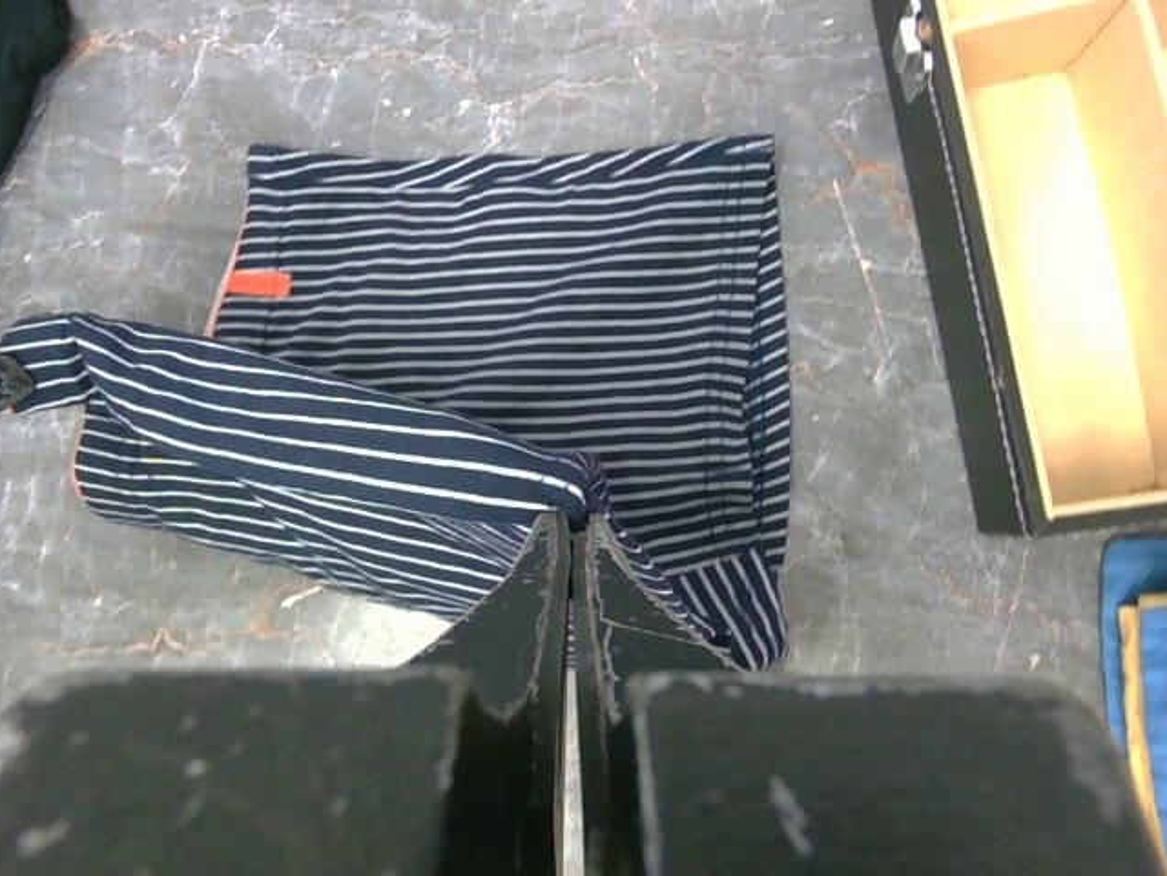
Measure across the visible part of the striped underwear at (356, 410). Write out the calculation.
True size ≈ 24.5 cm
Edge pixels: (86, 417), (788, 401)
Size in the image = √((788 − 86)² + (417 − 401)²) = 702 px
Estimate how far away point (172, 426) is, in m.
0.23
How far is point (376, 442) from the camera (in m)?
0.20
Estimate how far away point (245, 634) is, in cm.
32.7
